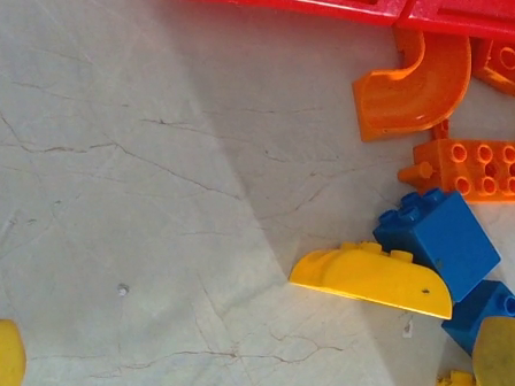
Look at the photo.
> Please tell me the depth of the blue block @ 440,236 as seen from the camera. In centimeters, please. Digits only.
19.5
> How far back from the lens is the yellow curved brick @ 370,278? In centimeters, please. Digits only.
18.2
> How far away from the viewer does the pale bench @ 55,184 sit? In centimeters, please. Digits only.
18.2
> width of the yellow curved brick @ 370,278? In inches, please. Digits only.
1.0
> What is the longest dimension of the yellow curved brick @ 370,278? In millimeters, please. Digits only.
63
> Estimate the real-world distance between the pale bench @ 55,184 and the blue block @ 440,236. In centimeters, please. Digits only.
16.4
